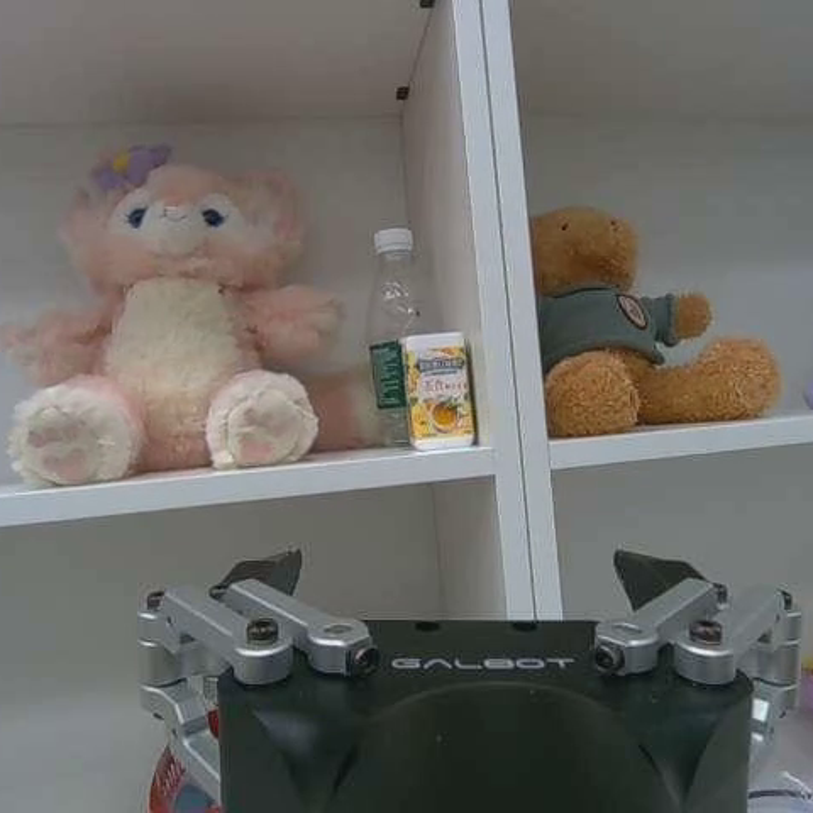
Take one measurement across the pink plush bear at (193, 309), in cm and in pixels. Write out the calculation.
True size ≈ 23.9 cm
Opposite edges: (2, 329), (330, 296)
Size in pixels = √((330 - 2)² + (329 - 296)²) = 330 px
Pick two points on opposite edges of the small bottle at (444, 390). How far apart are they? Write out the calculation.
True size ≈ 4.4 cm
Opposite edges: (406, 394), (470, 388)
Size in pixels = √((470 - 406)² + (394 - 388)²) = 64 px
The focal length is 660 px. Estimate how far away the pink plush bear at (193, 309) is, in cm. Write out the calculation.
Distance = focal length · true size / size in pixels = 660 · 23.9 / 330 = 47.8 cm
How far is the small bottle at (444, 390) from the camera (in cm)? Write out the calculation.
Distance = focal length · true size / size in pixels = 660 · 4.4 / 64 = 45.4 cm
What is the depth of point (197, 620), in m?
0.13
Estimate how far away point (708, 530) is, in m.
0.71
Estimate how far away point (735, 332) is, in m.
0.72
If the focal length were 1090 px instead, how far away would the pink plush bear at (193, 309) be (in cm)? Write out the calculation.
Distance = focal length · true size / size in pixels = 1090 · 23.9 / 330 = 78.9 cm
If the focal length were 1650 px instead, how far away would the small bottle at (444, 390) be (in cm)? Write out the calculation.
Distance = focal length · true size / size in pixels = 1650 · 4.4 / 64 = 113.4 cm
